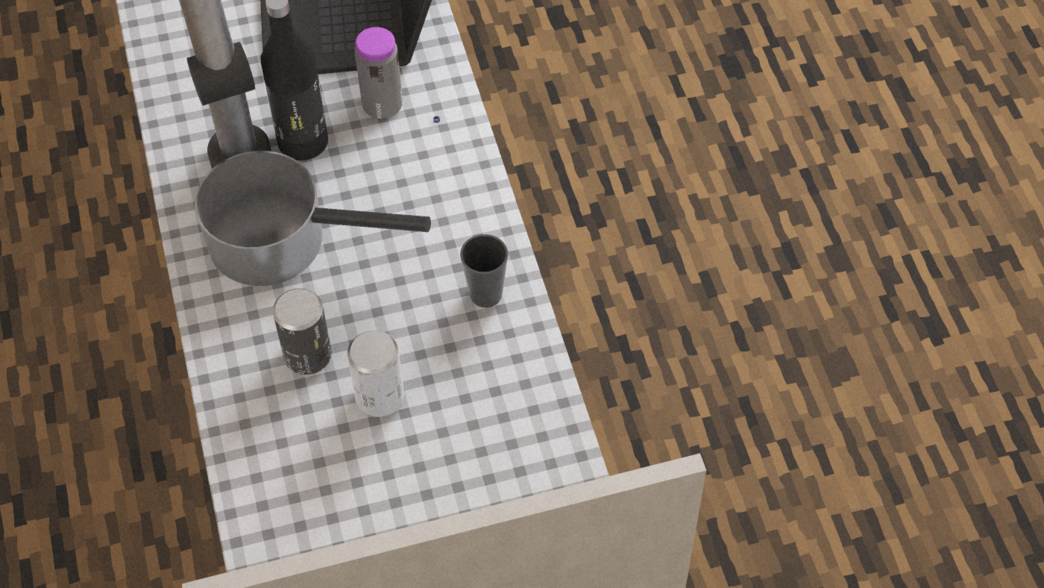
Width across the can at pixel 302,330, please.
0.2 ft
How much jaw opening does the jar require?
0.2 ft
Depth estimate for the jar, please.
8.1 ft
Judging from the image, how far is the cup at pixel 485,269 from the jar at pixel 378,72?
1.1 ft
